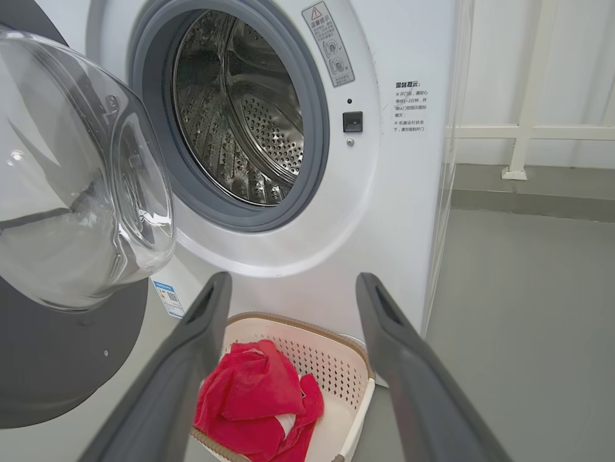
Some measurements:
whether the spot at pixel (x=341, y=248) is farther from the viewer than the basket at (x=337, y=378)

No

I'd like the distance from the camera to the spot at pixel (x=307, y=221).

18.7 in

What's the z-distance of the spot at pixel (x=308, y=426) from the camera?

20.1 in

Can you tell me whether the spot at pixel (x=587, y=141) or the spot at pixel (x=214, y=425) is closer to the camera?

The spot at pixel (x=214, y=425)

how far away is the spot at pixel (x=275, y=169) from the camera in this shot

33.3 in

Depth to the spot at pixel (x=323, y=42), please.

13.9 in

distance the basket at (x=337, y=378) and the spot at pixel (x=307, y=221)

11.5 in

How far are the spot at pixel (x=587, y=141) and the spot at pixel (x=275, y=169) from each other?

43.8 in

